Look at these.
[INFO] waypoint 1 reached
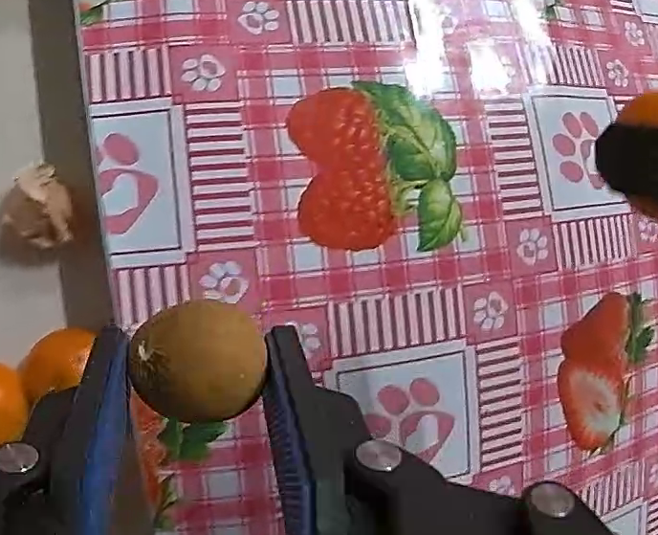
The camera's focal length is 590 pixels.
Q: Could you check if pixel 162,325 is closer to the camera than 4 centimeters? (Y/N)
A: N.
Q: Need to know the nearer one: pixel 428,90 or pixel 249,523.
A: pixel 249,523
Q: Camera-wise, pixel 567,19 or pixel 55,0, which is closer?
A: pixel 55,0
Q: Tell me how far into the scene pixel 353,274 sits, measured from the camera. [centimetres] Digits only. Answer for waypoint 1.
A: 26.3
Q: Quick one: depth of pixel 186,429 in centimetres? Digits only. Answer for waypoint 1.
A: 23.7
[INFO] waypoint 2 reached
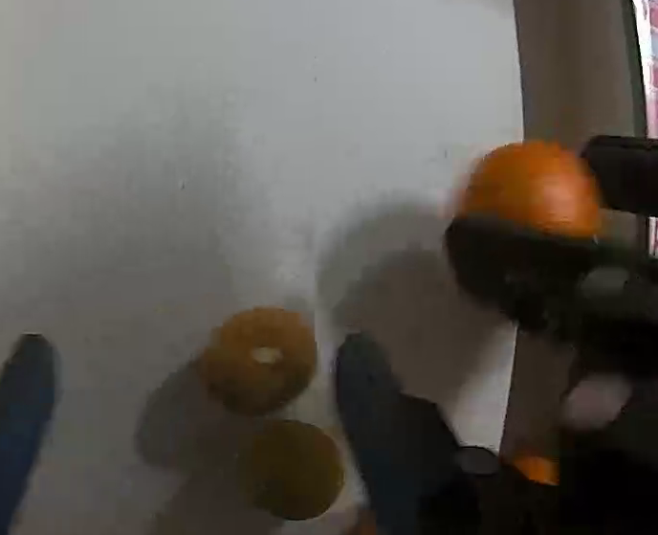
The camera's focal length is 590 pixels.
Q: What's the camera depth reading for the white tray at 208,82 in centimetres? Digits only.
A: 14.9
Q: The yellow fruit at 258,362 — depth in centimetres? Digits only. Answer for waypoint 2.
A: 13.2
